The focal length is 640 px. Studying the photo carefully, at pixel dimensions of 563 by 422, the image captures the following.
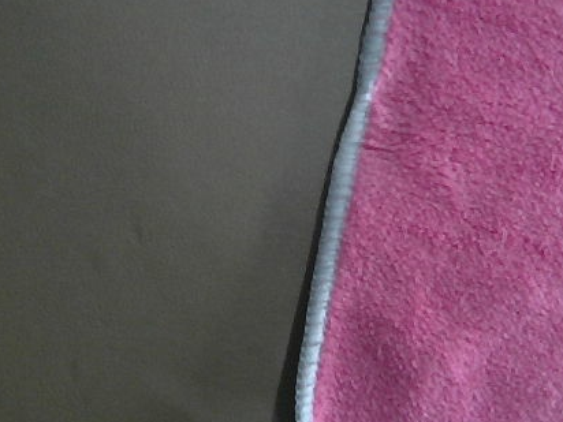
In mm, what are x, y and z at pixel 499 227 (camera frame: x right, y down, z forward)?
(63, 5, 181)

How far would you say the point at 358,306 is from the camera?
0.579 feet

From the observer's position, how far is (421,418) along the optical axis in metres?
0.18

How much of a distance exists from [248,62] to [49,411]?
107 millimetres

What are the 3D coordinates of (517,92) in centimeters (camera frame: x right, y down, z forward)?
(6.8, -3.4, 18.1)

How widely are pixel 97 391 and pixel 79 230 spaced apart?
0.04 meters

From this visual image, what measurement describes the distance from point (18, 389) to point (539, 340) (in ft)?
0.48

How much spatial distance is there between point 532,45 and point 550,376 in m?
0.10

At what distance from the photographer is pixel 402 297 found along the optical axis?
0.585 feet

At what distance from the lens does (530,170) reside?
181 mm

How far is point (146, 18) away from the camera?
17.2cm

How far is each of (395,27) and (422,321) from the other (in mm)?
83

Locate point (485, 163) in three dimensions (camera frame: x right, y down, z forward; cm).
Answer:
(5.9, -1.4, 18.0)

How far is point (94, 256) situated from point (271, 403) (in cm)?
6.2

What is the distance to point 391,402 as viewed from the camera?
17.7 centimetres

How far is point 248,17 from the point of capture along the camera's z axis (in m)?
0.17

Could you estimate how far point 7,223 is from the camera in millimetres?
168

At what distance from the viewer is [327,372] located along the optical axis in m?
0.18
